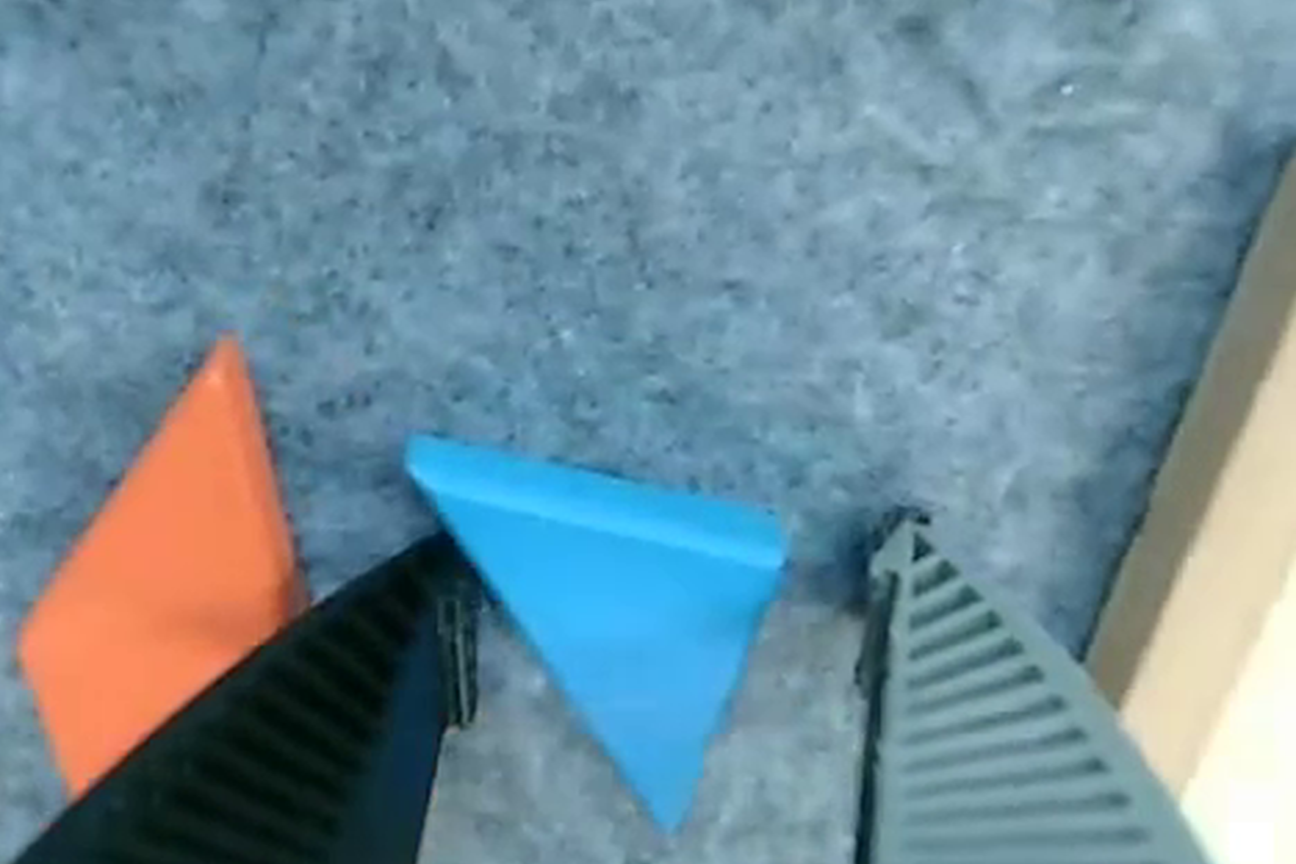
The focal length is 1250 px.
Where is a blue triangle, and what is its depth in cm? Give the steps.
Location: (610, 574)
Opposite edges: (529, 643), (724, 501)
Size in the image = sqrt((724 - 529)**2 + (643 - 501)**2) = 241 px
Actual size ~ 2.2 cm
Distance from the camera = focal length * actual size / size in the image = 1250 * 2.2 / 241 = 11.4 cm
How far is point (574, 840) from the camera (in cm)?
13.2
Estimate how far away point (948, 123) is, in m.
0.101
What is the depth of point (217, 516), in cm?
10.7
